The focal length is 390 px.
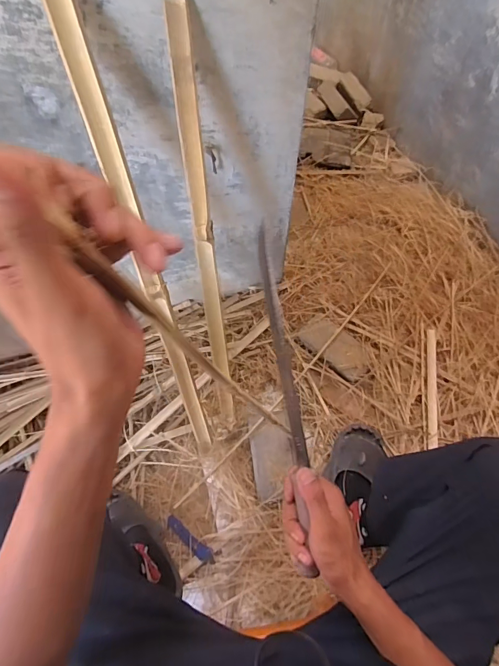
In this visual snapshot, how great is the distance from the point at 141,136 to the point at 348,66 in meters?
1.459

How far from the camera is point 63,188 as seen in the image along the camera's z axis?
0.185 meters

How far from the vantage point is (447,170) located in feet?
4.383

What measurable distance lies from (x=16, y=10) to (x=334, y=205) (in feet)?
3.596

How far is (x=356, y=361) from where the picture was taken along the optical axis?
1.040m

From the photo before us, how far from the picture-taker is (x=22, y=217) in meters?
0.148

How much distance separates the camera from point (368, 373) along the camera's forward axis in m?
1.026

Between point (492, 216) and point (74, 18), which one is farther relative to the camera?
point (492, 216)

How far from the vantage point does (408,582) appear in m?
0.468

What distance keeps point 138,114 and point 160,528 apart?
85.7 centimetres

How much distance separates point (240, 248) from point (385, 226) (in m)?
0.555

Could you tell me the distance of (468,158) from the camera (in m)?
1.255

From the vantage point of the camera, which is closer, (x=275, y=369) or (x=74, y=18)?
(x=74, y=18)

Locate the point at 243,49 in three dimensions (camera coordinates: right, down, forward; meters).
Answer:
(-0.009, -0.438, 0.604)

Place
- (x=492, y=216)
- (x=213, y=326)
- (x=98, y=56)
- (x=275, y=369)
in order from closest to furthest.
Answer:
(x=98, y=56), (x=213, y=326), (x=275, y=369), (x=492, y=216)

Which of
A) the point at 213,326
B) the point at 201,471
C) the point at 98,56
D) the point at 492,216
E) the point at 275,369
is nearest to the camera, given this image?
the point at 98,56

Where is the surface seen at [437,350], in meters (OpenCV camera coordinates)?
(0.512, 0.046, 1.064)

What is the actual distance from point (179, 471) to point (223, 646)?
514 millimetres

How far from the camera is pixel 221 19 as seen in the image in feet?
1.845

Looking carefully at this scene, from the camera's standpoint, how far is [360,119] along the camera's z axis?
1.578 m

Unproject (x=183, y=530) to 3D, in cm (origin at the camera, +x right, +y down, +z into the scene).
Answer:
(-15.2, 45.7, 90.6)

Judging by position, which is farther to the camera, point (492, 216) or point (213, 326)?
point (492, 216)

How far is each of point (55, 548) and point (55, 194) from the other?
216 millimetres
